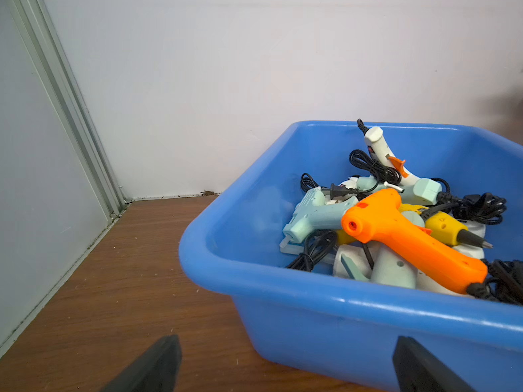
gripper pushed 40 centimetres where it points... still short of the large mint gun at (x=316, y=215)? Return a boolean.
False
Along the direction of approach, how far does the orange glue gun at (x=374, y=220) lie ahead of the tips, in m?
0.118 metres in the pointing direction.
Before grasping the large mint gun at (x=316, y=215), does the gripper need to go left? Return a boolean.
False
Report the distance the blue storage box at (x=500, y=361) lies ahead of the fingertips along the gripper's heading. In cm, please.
I'd say 0.8 centimetres.
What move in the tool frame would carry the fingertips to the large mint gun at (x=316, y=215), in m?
Measured from the fingertips in the tool frame, the large mint gun at (x=316, y=215) lies 0.043 metres right, 0.042 metres down and 0.187 metres forward.
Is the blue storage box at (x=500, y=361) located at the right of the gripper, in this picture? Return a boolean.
True
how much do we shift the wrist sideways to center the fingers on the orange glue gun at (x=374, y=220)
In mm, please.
For the orange glue gun at (x=374, y=220): 84 millimetres right.
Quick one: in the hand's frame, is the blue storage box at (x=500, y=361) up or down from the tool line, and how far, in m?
The TCP, moving up or down in the tool frame to center on the blue storage box at (x=500, y=361), needs to go 0.026 metres down.
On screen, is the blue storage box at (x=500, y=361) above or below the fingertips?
In the shot, the blue storage box at (x=500, y=361) is below the fingertips.
